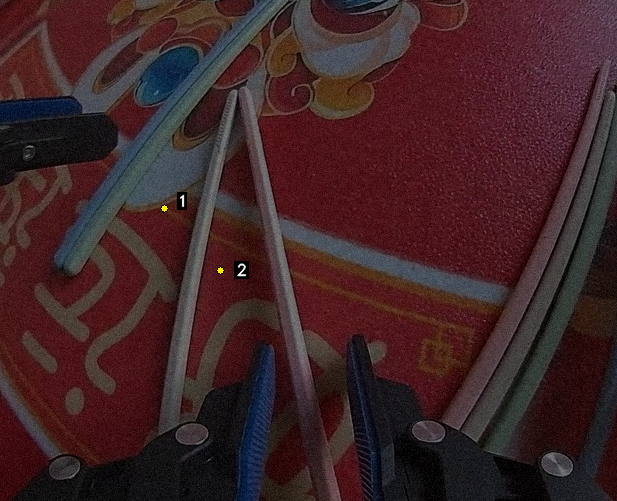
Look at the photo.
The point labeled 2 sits 14.8 cm from the camera.
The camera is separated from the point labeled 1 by 16.2 cm.
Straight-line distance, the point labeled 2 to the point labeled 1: 3.8 cm.
